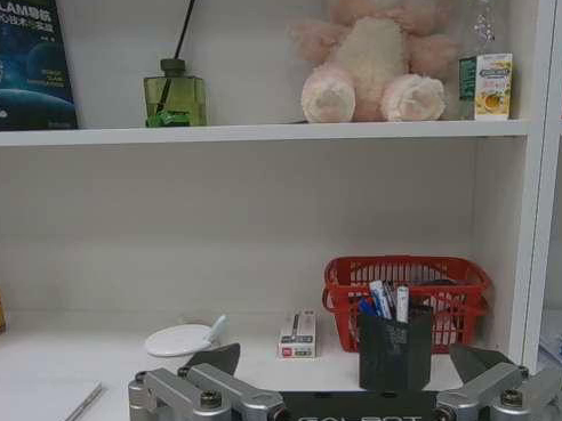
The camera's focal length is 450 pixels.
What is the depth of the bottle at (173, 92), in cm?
76.3
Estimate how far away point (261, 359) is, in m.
0.688
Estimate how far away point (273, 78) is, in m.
0.771
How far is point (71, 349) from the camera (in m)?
0.737
